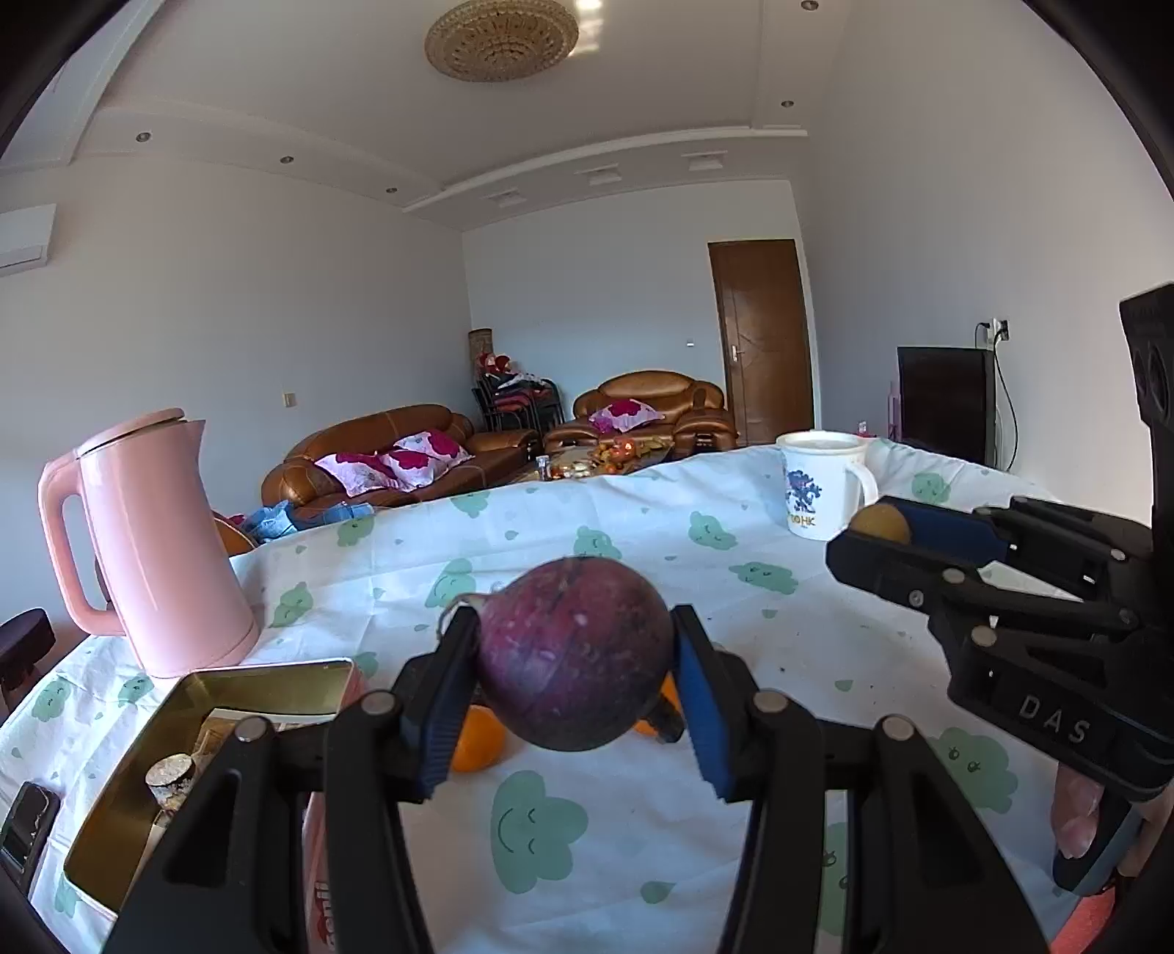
Relative to the large purple round fruit @ (x=577, y=641), tell me if the brownish-yellow fruit @ (x=882, y=521) is right or left in the image. Format: JSON
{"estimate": "right"}

Is the large purple round fruit @ (x=577, y=641) narrow enough for the robot's fingers, which open to 3 cm? Format: JSON
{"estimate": false}

